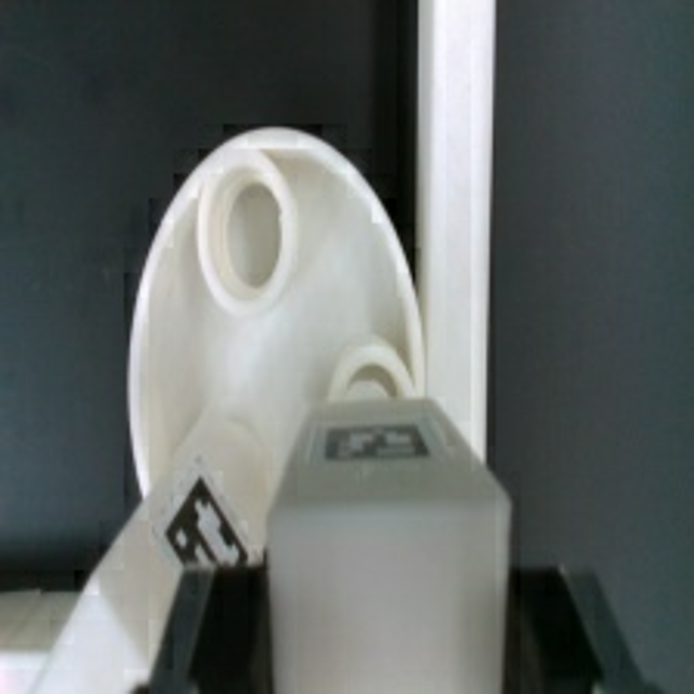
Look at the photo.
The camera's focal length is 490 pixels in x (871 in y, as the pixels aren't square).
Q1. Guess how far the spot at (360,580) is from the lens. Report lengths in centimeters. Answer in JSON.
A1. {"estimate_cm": 7.7}

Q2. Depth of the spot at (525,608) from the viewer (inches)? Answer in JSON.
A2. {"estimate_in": 3.1}

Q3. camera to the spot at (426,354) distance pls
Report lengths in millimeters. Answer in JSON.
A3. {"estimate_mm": 168}

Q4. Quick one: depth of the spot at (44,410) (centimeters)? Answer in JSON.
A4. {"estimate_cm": 19.3}

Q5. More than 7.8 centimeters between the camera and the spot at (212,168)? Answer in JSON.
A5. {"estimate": true}

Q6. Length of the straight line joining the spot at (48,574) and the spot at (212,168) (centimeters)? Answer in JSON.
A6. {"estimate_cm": 11.9}

